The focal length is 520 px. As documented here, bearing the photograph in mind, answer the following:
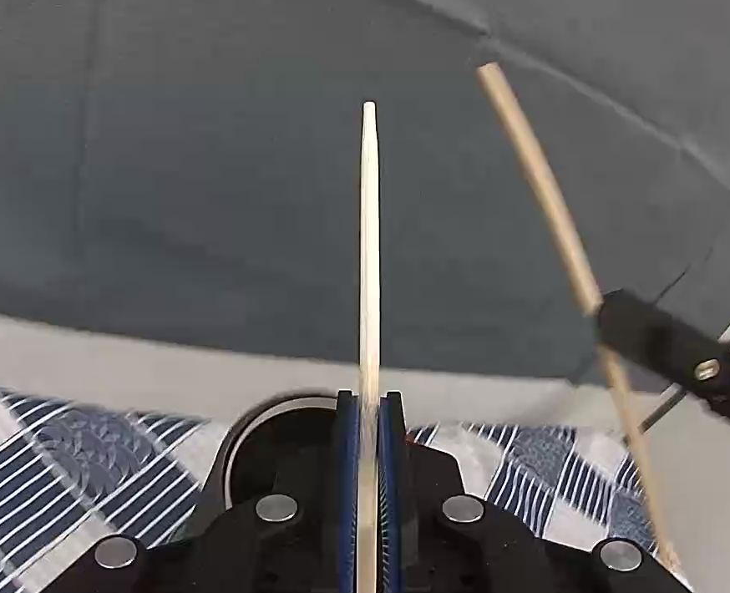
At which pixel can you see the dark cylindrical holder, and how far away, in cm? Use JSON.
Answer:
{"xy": [257, 431], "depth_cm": 21.5}

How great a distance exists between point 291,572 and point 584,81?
32.7cm

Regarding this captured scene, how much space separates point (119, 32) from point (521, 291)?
1.218ft

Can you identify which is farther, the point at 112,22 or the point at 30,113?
the point at 30,113

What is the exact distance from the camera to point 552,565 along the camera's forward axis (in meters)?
0.068

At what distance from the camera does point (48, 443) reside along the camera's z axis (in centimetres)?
29.9

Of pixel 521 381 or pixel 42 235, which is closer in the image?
pixel 42 235

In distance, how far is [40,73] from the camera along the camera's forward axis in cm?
21.9

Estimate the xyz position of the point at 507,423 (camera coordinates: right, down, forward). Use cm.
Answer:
(15.1, 13.5, 52.2)

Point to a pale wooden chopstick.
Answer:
(370, 254)

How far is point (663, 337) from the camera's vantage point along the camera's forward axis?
0.135 meters

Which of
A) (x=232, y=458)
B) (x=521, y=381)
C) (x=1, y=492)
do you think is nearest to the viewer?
(x=232, y=458)

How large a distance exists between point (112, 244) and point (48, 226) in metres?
0.047

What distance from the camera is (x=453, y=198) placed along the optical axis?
34.6 cm

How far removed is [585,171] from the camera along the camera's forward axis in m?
0.351

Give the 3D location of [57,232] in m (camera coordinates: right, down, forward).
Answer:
(-0.204, -0.041, 0.296)

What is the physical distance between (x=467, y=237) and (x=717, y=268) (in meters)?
0.353

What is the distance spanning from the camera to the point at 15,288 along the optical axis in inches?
12.60

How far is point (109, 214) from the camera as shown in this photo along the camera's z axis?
0.973 feet
